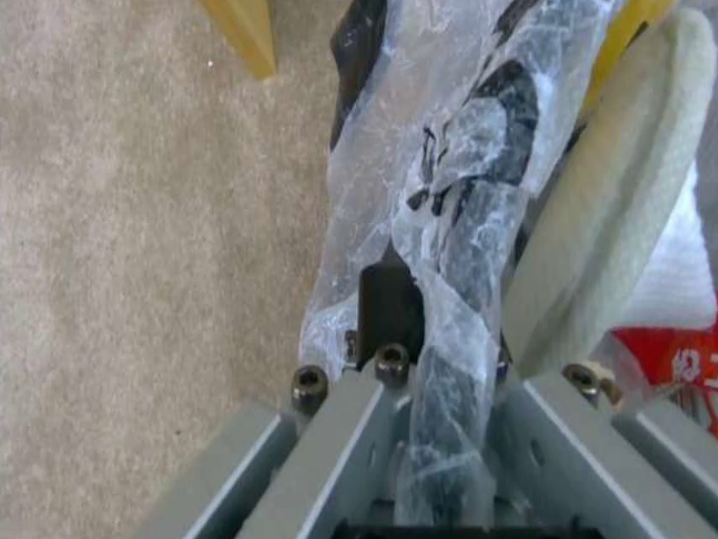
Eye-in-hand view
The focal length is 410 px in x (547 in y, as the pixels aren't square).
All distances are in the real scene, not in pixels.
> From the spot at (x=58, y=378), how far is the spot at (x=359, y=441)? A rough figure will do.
Around 57 centimetres.
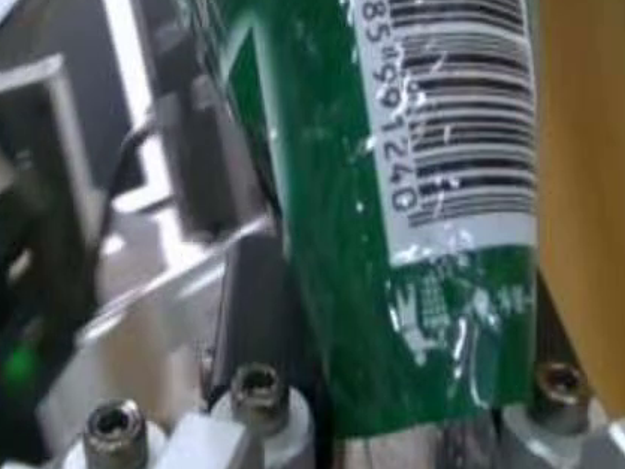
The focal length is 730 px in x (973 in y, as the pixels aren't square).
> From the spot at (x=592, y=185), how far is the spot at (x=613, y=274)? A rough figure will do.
Around 6 centimetres.
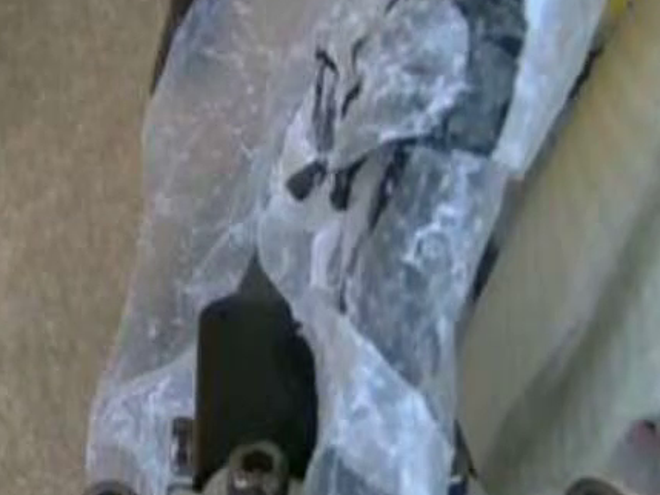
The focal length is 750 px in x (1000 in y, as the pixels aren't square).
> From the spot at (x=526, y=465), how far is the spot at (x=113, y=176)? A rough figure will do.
Around 40 centimetres.
